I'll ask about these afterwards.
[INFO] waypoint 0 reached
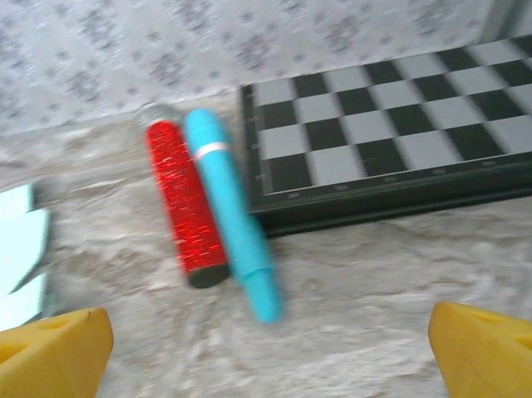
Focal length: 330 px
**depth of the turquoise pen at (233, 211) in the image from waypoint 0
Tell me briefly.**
Around 10.9 inches.

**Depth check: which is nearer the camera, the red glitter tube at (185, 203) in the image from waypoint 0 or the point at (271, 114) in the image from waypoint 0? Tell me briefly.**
The closer one is the red glitter tube at (185, 203) in the image from waypoint 0.

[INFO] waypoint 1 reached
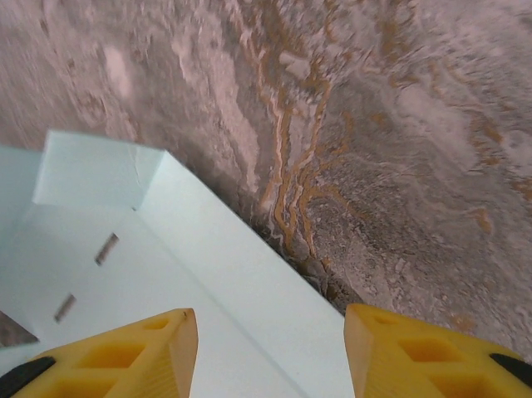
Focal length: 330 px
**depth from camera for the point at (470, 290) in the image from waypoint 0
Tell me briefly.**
Its depth is about 9.6 inches.

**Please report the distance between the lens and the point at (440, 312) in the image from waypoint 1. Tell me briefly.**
About 4.8 inches.

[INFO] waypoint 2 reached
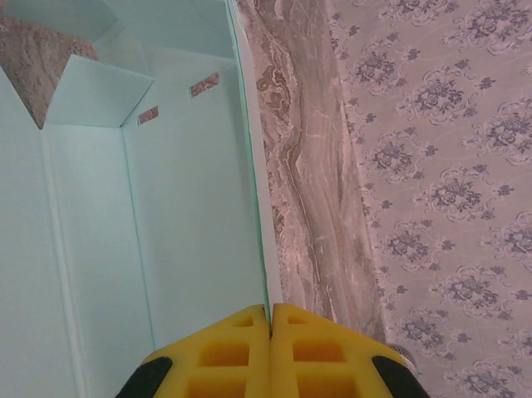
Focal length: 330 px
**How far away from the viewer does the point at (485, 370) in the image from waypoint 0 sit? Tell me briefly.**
It's roughly 2.8 inches from the lens.

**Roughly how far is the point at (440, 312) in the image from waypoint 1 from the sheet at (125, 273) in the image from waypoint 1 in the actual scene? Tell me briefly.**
Somewhere around 5.8 inches.

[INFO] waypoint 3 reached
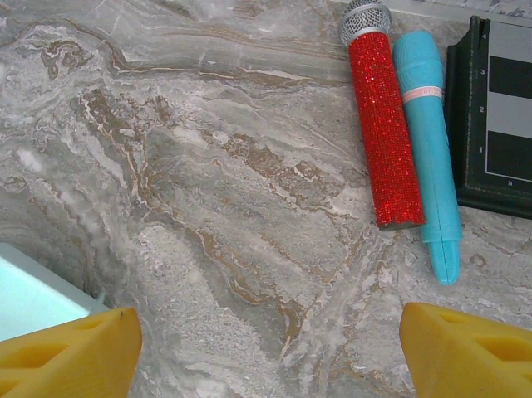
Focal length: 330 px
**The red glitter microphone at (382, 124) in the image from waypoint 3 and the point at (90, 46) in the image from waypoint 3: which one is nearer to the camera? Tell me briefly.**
the red glitter microphone at (382, 124) in the image from waypoint 3

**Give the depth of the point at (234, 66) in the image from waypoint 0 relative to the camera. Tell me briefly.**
Somewhere near 16.8 inches.

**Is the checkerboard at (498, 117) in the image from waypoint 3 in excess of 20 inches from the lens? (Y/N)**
N

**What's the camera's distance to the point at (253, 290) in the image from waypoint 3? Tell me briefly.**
Its depth is about 11.2 inches.

